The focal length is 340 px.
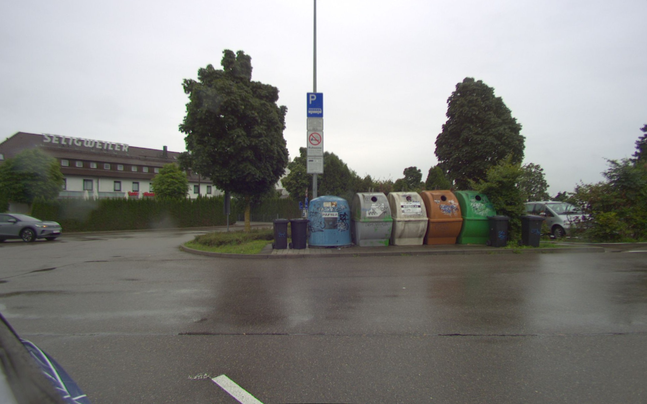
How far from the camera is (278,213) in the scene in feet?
132

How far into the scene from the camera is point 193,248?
11.3 meters

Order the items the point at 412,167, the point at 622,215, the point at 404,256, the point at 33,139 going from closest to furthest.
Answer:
the point at 404,256, the point at 622,215, the point at 412,167, the point at 33,139

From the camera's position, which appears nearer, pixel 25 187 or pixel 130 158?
pixel 25 187

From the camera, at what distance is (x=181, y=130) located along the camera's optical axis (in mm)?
12967

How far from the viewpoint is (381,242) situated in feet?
34.2

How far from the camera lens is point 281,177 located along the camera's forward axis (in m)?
14.6

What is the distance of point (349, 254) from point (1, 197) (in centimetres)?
4377

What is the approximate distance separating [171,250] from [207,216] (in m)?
23.7

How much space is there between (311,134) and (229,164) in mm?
3932

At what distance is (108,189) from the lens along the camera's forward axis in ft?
165

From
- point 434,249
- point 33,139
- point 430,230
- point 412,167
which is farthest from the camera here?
point 33,139

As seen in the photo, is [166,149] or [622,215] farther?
[166,149]

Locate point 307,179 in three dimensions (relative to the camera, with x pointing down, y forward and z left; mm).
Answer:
(-1620, 26552, 894)

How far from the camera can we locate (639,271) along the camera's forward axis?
11547 mm

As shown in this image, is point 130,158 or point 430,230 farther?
point 130,158

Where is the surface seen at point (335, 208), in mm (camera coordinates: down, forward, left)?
(236, 10319, -519)

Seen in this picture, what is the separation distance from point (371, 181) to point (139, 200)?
33.2 metres

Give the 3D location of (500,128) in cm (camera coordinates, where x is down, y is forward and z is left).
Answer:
(-288, 1382, -749)

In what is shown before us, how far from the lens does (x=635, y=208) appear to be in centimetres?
1166

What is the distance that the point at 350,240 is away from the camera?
34.8ft

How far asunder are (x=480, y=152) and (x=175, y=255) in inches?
488

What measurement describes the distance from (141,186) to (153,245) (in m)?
45.2
